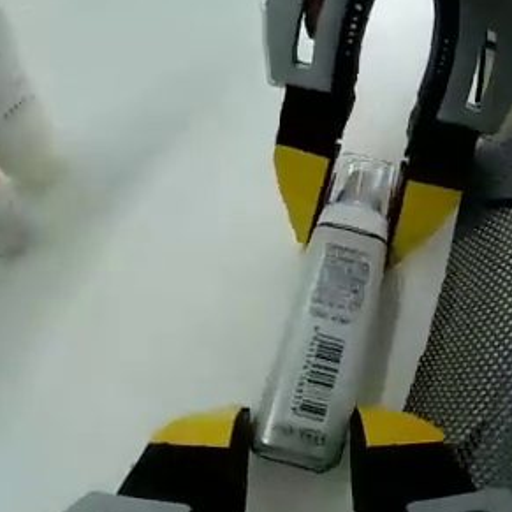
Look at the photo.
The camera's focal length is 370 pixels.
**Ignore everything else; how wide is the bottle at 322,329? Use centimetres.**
2.7 cm

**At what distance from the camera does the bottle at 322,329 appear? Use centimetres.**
11.4 cm

